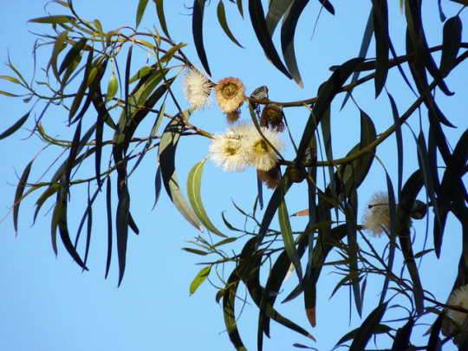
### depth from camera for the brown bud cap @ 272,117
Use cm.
~87.0 cm.

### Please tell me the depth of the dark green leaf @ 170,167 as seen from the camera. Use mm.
~952 mm.

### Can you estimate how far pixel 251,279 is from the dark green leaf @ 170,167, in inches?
~6.0 in.

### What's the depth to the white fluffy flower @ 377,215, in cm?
~88.6 cm.

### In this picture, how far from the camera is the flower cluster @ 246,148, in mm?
~851 mm.

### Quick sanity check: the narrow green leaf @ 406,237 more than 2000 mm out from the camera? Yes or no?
No.

